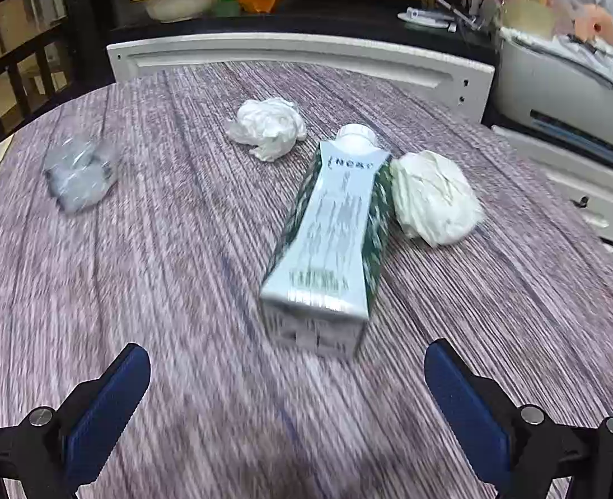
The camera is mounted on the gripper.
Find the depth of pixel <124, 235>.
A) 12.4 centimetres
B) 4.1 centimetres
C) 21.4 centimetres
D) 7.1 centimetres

C

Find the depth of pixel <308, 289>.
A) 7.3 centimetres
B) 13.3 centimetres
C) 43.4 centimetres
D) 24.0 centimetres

B

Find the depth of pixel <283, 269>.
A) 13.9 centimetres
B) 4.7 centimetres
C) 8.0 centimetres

A

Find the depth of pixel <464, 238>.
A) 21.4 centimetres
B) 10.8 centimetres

A

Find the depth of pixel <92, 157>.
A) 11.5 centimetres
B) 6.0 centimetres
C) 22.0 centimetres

C

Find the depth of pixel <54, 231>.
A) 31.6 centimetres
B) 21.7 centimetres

B

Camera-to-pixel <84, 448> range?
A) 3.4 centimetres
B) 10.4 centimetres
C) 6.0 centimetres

C

